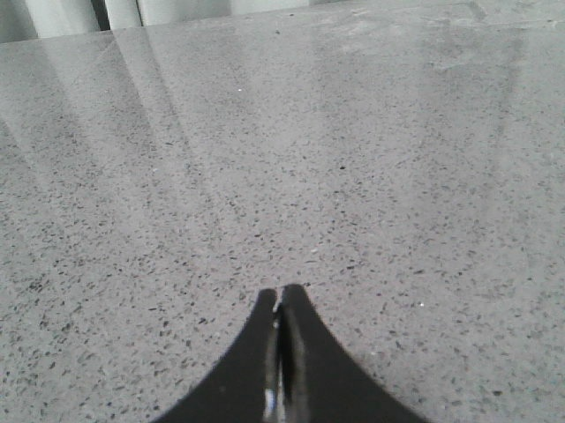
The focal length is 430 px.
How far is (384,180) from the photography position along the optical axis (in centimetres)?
24.0

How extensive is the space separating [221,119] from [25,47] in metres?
0.404

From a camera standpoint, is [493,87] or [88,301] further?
[493,87]

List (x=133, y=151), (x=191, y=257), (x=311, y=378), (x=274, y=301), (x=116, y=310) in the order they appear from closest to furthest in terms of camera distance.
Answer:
(x=311, y=378) → (x=274, y=301) → (x=116, y=310) → (x=191, y=257) → (x=133, y=151)

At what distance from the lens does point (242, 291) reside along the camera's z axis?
7.30 inches

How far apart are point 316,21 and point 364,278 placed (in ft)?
1.386

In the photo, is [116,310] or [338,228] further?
[338,228]

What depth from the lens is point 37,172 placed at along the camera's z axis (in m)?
0.293

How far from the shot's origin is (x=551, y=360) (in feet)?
0.477

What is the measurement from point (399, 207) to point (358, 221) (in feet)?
0.076

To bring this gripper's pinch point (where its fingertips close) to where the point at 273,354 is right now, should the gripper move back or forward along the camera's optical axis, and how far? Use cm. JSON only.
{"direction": "back", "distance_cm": 3.5}

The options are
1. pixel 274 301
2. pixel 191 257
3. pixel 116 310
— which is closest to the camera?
pixel 274 301

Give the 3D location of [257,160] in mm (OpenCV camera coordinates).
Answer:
(-14, -26, 274)

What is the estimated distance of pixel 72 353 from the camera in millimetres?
169

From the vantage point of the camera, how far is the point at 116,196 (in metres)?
0.257

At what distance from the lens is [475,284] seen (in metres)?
0.175

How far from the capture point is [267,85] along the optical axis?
14.78 inches

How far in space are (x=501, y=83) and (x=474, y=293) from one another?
217mm

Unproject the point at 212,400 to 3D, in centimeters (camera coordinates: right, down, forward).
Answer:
(-1.0, 3.0, 6.6)

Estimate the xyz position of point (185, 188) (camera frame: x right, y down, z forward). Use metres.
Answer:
(-0.055, -0.008, 0.257)

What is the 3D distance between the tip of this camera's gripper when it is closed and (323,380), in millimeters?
45

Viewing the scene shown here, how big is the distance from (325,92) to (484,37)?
0.179 metres

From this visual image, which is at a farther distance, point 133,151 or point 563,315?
point 133,151

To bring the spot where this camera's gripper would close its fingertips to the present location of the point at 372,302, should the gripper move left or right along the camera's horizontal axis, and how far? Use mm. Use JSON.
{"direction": "right", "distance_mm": 34}

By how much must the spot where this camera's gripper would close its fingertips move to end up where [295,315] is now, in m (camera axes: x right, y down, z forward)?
(0.000, -0.007, -0.021)

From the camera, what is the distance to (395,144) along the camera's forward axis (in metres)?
0.270

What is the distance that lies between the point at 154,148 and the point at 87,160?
44 mm
